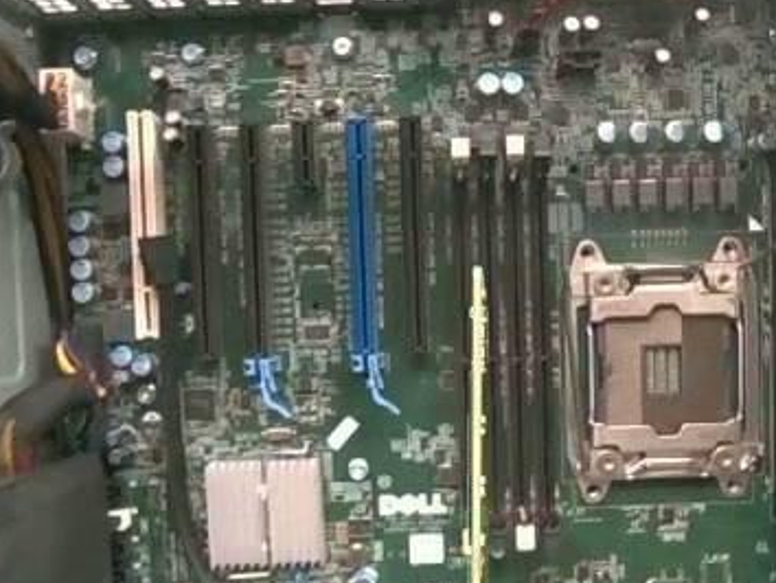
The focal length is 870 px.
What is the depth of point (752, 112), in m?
0.337
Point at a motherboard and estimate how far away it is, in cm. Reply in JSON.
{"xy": [531, 292], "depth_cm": 33.8}
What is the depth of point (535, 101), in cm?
33.7
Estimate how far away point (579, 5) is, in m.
0.335
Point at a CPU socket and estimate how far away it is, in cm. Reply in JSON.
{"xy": [663, 362], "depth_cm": 34.0}
